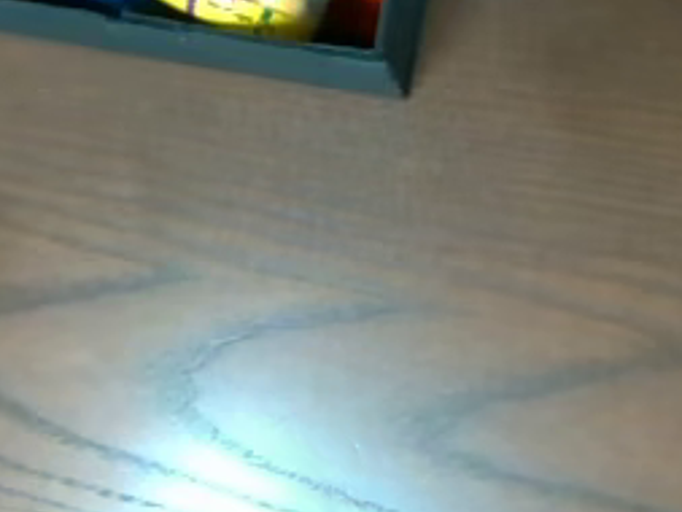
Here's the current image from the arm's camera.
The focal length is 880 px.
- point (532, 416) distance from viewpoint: 31.7 cm.
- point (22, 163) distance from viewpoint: 34.2 cm.
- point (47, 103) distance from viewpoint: 34.0 cm.
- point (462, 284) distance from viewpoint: 31.9 cm.
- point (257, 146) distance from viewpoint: 32.9 cm.
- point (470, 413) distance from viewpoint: 32.1 cm.
